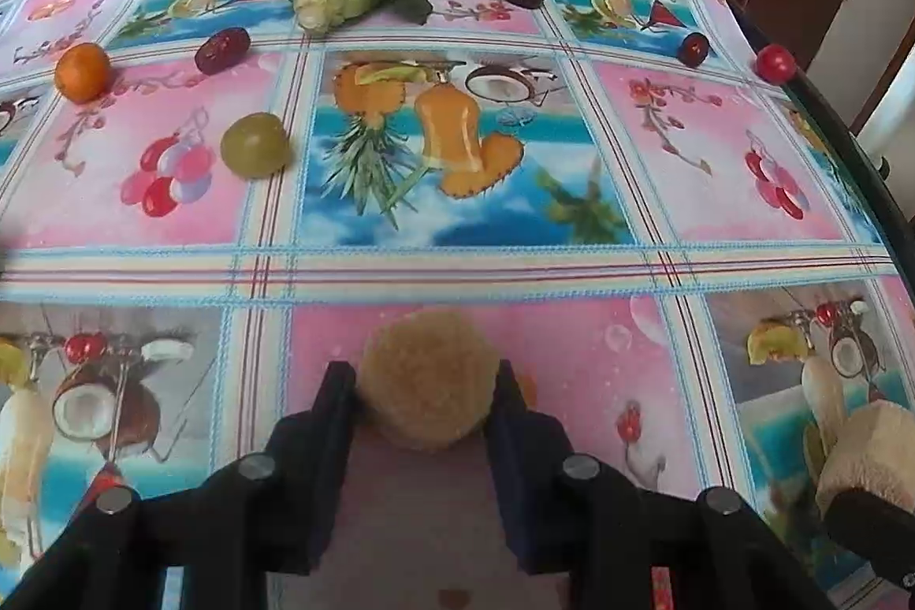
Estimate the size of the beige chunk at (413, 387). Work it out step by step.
True span: about 2.9 cm
Opposite edges: (371, 413), (487, 342)
Span in pixels = sqrt((487 - 371)^2 + (413 - 342)^2) = 136 px
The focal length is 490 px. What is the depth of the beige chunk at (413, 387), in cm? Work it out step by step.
Distance = focal length * true span / span in pixels = 490 * 2.9 / 136 = 10.4 cm
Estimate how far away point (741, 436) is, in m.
0.126
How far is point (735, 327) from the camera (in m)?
0.150
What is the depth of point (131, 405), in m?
0.122
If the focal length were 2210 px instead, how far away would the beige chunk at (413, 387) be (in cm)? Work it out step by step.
Distance = focal length * true span / span in pixels = 2210 * 2.9 / 136 = 47.1 cm
